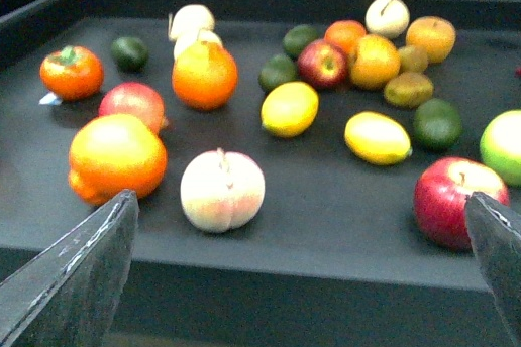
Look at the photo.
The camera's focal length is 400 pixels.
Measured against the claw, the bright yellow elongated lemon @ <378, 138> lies right.
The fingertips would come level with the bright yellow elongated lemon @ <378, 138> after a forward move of 327 millimeters.
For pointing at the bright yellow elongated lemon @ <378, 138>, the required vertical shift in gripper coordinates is down.
